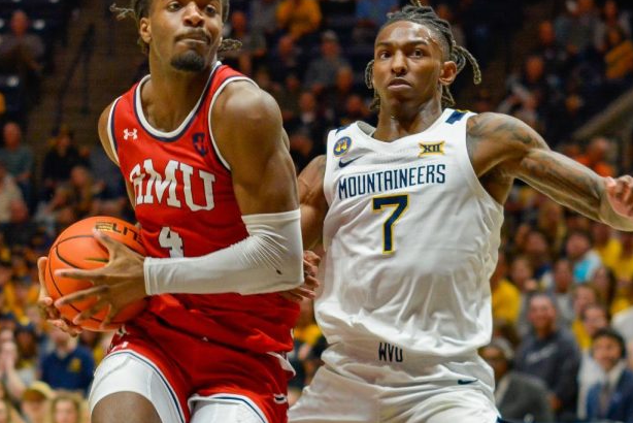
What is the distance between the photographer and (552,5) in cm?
1883

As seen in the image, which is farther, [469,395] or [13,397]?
[13,397]

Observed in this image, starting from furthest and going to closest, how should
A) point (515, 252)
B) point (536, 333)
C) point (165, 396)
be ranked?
point (515, 252)
point (536, 333)
point (165, 396)

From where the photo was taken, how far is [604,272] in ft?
37.5

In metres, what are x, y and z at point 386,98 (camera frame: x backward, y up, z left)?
(-5.25, 0.38, -0.23)

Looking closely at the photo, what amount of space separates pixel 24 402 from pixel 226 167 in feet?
22.2

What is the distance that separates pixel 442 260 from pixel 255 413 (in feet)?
2.76

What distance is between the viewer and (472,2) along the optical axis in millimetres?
18554

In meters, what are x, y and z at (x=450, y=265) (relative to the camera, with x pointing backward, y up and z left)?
(-5.03, -0.17, -0.42)

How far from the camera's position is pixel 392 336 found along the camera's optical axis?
495cm

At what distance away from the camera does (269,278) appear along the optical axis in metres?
4.60

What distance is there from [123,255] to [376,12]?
1369 centimetres

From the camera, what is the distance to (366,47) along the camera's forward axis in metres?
17.8

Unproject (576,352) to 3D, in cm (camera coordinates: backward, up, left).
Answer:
(-1017, -91, -167)

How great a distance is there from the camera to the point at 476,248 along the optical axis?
507cm

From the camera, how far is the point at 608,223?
16.1ft

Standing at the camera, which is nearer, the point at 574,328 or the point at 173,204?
the point at 173,204

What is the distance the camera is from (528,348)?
1034 cm

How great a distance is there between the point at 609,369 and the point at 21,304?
6232 mm

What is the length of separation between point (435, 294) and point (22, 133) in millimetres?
13933

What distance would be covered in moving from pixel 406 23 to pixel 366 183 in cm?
56

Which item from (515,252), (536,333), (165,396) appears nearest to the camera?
(165,396)

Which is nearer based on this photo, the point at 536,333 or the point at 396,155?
the point at 396,155
